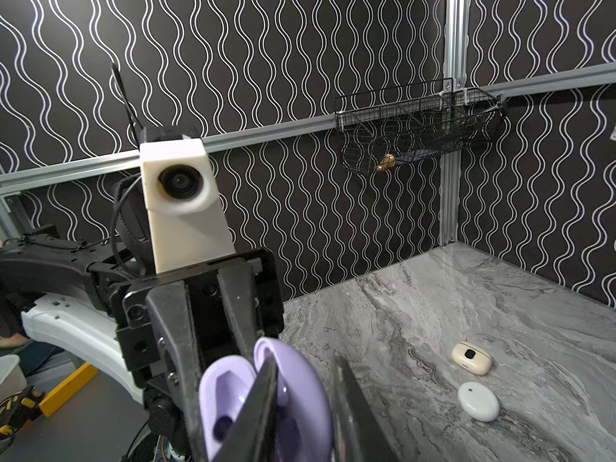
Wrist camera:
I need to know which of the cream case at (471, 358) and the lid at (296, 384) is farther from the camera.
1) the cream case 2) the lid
1
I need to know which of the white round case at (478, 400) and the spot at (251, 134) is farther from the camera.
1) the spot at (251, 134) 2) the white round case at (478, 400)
1
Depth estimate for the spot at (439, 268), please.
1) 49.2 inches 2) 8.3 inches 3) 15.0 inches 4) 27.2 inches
4
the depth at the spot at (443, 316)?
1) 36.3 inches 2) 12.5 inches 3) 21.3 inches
3
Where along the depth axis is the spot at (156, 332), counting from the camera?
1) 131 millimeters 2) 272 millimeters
1
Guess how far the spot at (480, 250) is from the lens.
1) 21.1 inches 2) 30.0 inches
2
